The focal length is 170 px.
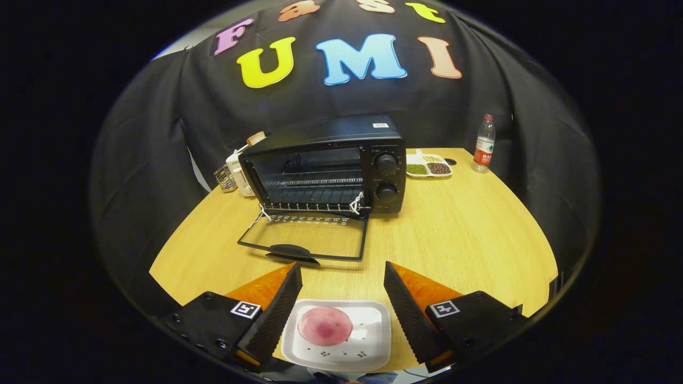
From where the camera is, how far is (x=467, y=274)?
0.22 metres

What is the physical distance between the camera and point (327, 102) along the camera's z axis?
1.995ft

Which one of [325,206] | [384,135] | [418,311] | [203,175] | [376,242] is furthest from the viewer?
[203,175]

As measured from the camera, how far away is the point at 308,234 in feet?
1.16

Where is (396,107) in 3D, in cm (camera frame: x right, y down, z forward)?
(20.7, -42.9, 60.2)

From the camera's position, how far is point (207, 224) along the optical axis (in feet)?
1.42

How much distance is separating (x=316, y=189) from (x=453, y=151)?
1.839 feet

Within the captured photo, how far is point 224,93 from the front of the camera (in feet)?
1.77

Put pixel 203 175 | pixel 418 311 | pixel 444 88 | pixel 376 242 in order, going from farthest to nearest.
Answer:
pixel 203 175
pixel 444 88
pixel 376 242
pixel 418 311

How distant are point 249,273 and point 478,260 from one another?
0.44m

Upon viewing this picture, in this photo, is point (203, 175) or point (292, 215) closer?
point (292, 215)

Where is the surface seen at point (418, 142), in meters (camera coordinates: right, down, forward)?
(0.320, -0.285, 0.688)

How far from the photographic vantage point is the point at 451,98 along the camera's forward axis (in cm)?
53.4

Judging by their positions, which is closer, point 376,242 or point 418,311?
point 418,311

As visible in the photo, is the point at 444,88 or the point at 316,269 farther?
the point at 444,88

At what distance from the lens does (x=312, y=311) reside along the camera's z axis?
209mm

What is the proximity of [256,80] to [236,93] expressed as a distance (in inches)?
5.19

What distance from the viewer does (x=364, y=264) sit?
11.03 inches

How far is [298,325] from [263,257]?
17.9 cm

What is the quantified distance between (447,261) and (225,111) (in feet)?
3.45

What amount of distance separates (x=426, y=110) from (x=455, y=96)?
0.610ft

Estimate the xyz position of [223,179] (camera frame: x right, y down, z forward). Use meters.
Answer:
(-0.493, -0.090, 0.574)

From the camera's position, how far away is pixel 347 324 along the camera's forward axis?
18.7 cm
